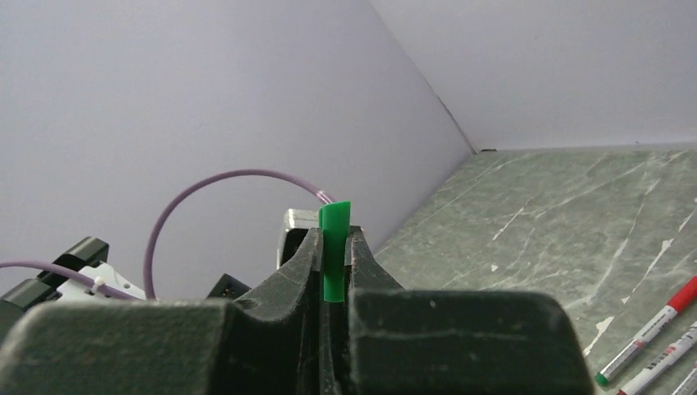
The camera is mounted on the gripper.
**Looking at this photo, what's the depth of pixel (644, 215)?
A. 801 millimeters
B. 439 millimeters**
B. 439 millimeters

**How far is it from pixel (239, 29) over to pixel (223, 21)?
A. 33 millimeters
B. 46 millimeters**
A. 33 millimeters

**What distance is pixel (239, 29) from the camera at?
A. 1011 millimeters
B. 1444 millimeters
C. 709 millimeters**
C. 709 millimeters

